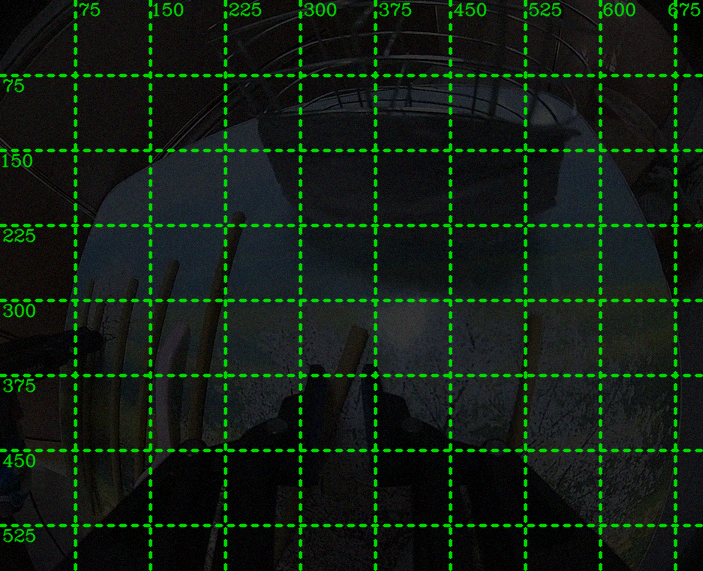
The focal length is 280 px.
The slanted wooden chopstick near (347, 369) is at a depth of 13 cm.
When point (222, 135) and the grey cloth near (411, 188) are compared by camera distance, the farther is point (222, 135).
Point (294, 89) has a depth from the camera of 45 cm.
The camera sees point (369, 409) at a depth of 9 cm.
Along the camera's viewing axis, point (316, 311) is 14 cm out.
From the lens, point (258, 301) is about 15 cm away.
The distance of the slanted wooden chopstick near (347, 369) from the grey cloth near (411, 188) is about 8 cm.
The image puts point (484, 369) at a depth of 12 cm.
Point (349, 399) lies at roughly 12 cm from the camera.
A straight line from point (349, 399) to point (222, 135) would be 26 cm long.
